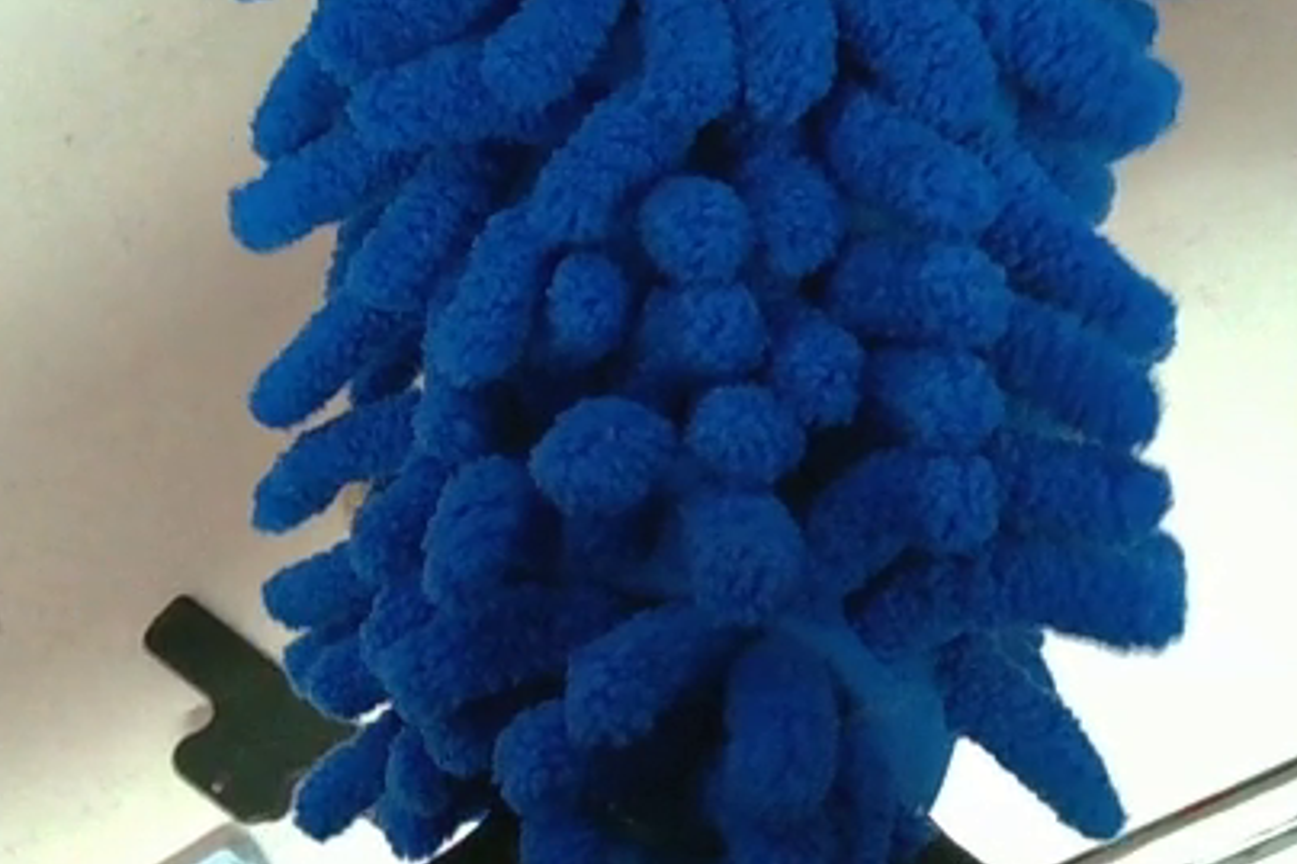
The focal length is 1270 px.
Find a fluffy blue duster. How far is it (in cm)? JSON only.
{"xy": [727, 358], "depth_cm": 10.0}
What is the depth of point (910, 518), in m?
0.101
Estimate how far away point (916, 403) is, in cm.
10.0
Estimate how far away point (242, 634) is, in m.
0.402
